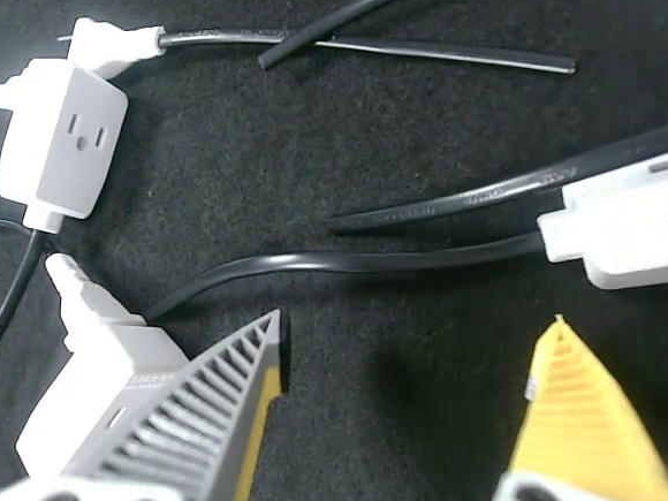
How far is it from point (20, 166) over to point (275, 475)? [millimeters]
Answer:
About 132 mm, straight-line.
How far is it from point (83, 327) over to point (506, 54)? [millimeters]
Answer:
About 148 mm, straight-line.
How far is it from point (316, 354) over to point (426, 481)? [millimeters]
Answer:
About 46 mm, straight-line.
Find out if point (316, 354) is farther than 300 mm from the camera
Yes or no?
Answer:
no
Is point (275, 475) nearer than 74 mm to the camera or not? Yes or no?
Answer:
no
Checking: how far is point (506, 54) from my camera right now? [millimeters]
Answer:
Point (506, 54) sits about 150 mm away.
